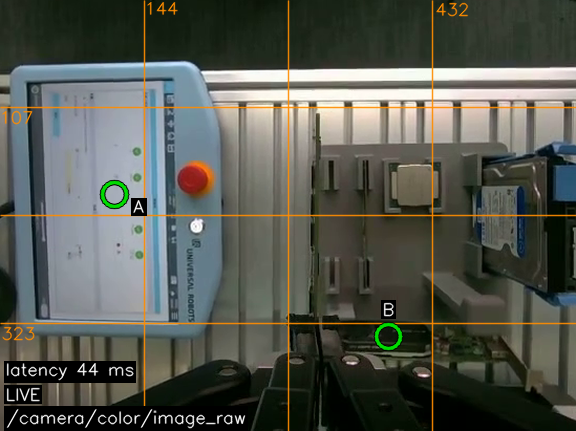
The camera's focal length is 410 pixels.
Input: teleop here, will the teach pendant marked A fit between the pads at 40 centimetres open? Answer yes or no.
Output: yes
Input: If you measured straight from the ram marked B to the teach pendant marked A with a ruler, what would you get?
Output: Looks like 32.1 centimetres.
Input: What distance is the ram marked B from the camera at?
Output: Approximately 39.5 centimetres.
